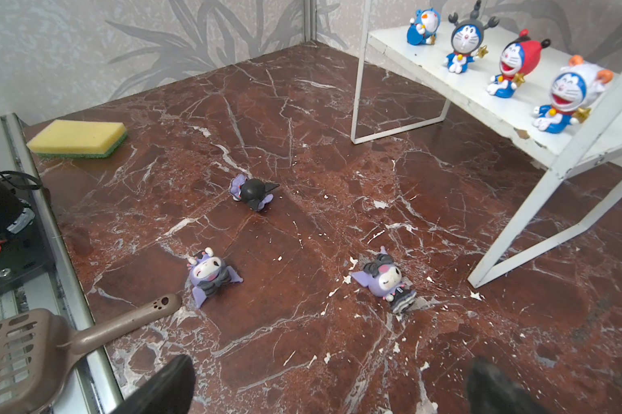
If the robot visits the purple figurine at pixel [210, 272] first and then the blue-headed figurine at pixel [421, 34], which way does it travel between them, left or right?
Right
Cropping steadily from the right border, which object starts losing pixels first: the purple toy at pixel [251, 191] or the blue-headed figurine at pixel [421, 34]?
The blue-headed figurine
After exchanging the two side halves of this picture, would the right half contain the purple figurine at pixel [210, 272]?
Yes
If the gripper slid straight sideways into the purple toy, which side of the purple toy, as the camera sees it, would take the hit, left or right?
Right
